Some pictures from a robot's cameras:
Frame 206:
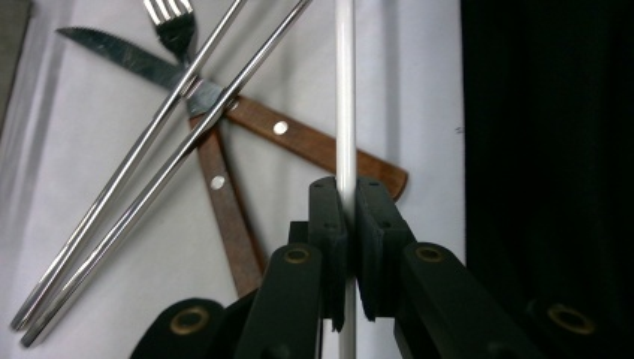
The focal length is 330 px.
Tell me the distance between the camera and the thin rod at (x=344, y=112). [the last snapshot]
~9 cm

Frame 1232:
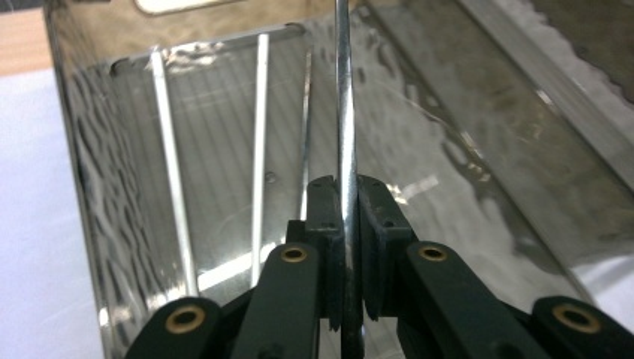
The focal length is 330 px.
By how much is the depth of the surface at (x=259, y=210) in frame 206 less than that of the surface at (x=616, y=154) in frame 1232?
9 cm

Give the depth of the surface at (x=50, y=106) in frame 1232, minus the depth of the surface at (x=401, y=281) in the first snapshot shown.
14 cm

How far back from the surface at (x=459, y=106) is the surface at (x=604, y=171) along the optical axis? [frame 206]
~3 cm

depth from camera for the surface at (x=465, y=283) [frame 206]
~6 cm

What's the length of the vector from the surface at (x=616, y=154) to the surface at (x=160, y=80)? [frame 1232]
~35 cm

